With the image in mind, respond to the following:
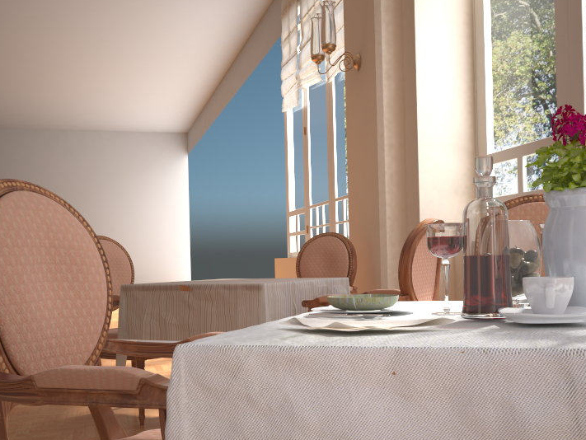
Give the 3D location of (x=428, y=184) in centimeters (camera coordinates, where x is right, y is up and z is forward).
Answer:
(74, 19, 397)

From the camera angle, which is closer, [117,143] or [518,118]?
[518,118]

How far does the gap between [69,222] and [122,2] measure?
27.7 feet

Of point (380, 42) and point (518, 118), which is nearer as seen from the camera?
point (518, 118)

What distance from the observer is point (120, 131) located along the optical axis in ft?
58.8

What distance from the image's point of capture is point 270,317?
2980 mm

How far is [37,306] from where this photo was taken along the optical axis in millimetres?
1283

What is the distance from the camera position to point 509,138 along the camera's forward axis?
12.3ft

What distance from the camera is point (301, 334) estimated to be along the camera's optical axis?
879mm

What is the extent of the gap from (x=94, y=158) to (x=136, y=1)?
9.08 meters

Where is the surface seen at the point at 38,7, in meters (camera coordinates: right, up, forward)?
(-3.17, 2.64, 9.39)

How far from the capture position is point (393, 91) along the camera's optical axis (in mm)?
4150

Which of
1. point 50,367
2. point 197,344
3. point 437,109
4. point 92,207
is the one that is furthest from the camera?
point 92,207

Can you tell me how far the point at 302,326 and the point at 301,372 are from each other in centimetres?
16

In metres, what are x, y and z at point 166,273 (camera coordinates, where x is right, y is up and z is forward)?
(-3.10, -1.31, 17.98)

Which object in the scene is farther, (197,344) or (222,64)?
(222,64)

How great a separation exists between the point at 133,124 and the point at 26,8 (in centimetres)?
778

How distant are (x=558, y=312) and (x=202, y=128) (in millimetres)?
15080

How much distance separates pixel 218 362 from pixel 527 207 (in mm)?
1361

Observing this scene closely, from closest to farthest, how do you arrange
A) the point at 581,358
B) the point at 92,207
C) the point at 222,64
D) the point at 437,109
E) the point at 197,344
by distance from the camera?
1. the point at 581,358
2. the point at 197,344
3. the point at 437,109
4. the point at 222,64
5. the point at 92,207

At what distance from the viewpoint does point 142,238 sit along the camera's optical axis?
58.8 feet

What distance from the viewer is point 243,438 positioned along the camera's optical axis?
2.52ft

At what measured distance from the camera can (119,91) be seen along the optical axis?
13.8 m
